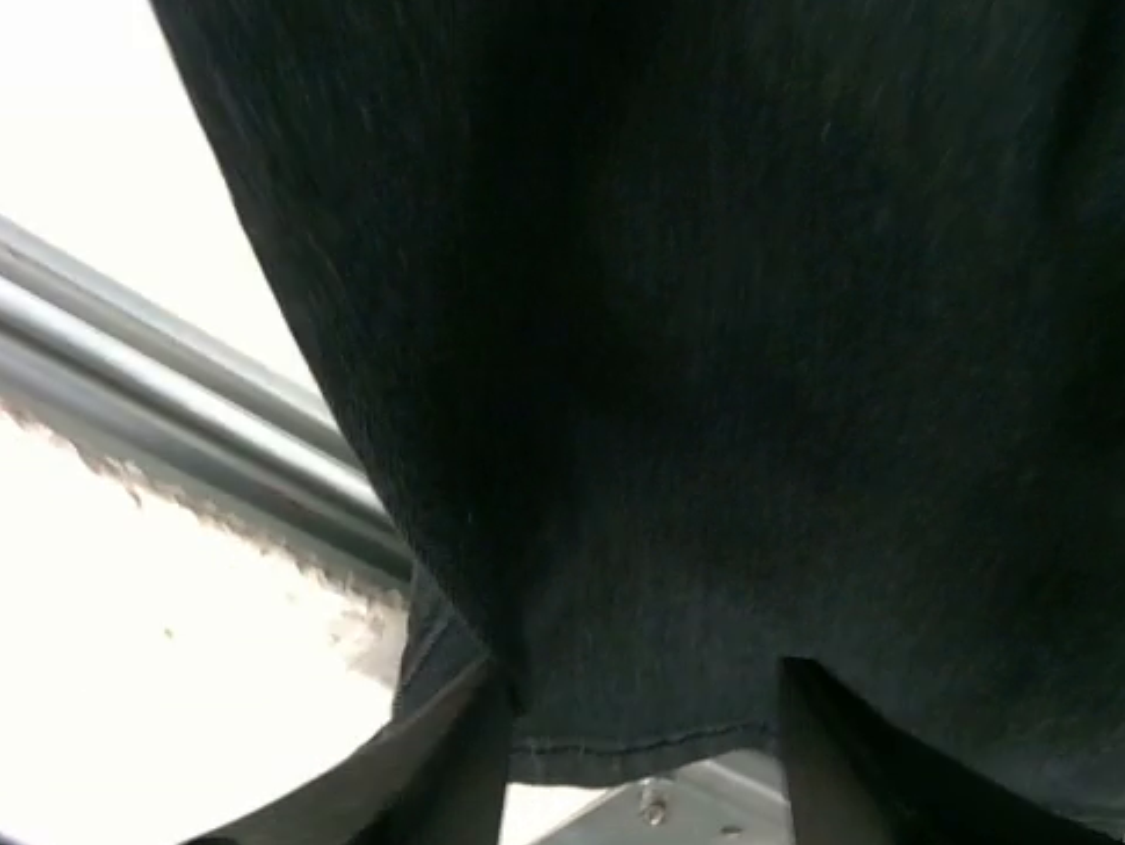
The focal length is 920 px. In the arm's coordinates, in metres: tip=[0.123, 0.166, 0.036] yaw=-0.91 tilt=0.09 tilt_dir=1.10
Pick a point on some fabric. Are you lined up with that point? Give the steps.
Fabric: at (891, 328)
Going straight down, the gripper lands at: (649, 525)
Offset right in the image ≈ 0.042 m
Offset up in the image ≈ 0.037 m
Image right, in the arm's axes = (cos(yaw), sin(yaw)) = (cos(-0.91), sin(-0.91)) = (0.614, -0.790)
Image up, in the arm's axes = (-sin(yaw), cos(yaw)) = (0.790, 0.614)
Move = offset right × image right + offset up × image up = 0.042 × (0.614, -0.790) + 0.037 × (0.790, 0.614) = (0.055, -0.010) m
Target = tip + move = (0.123, 0.166) + (0.055, -0.010) = (0.178, 0.156) m
Length of the move = √(0.055² + (-0.010)²) = 0.056 m
Lined up (within 0.02 m)? 0.056 ≥ 0.02, so no
